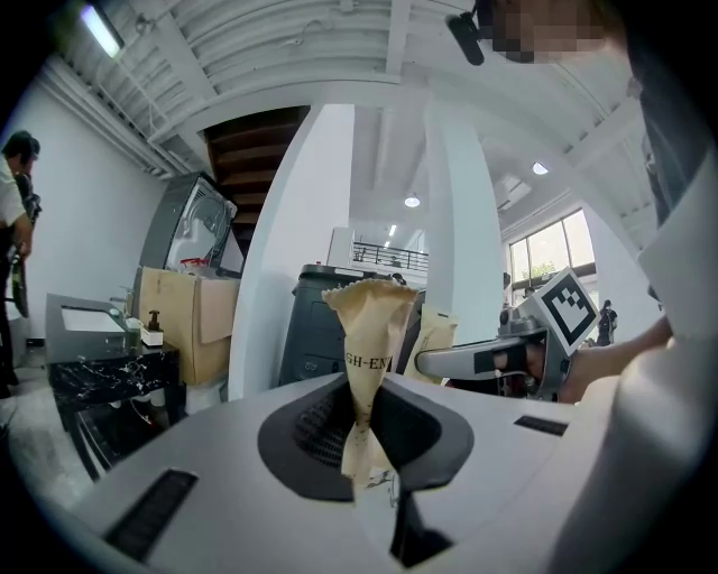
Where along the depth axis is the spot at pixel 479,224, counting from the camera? Maybe 514 mm.
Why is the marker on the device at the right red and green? It isn't red and green; the marker is black and white.
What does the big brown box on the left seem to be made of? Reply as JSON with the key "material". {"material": "cardboard"}
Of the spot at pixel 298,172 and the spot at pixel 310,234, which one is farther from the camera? The more distant is the spot at pixel 310,234.
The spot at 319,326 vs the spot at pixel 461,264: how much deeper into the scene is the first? 275 mm farther.
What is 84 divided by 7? It's 12
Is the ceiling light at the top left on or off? The ceiling light at the top left is on.
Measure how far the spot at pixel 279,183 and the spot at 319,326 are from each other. Estimated: 798 mm.
